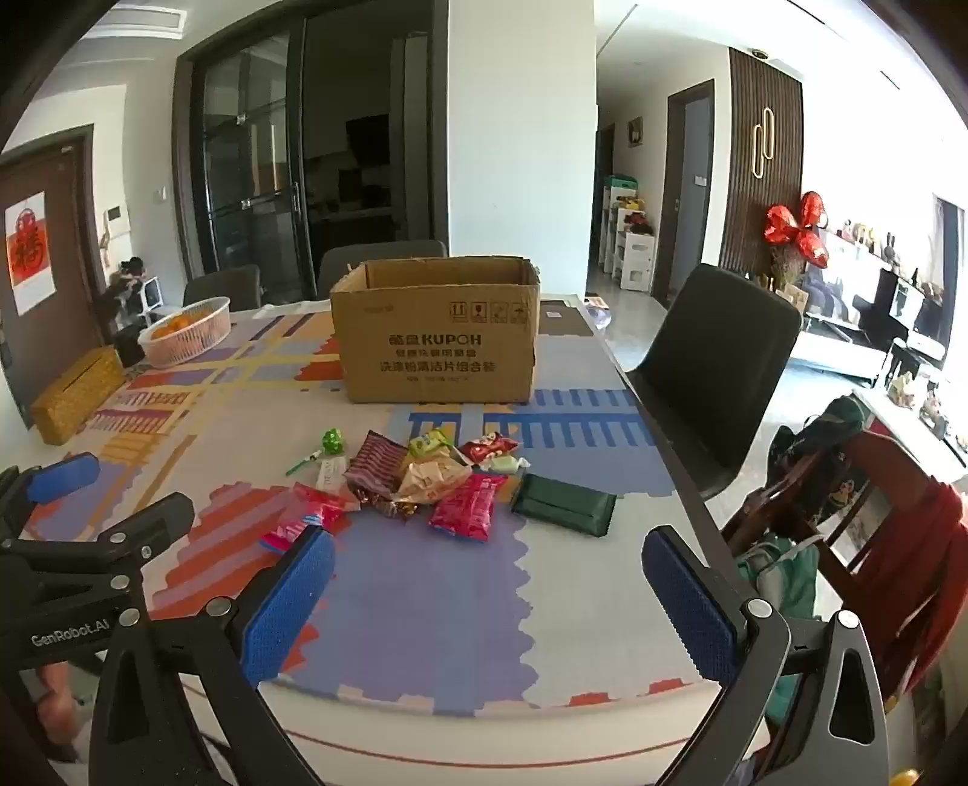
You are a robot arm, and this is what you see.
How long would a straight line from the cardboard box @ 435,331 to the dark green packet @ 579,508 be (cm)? 23.7 cm
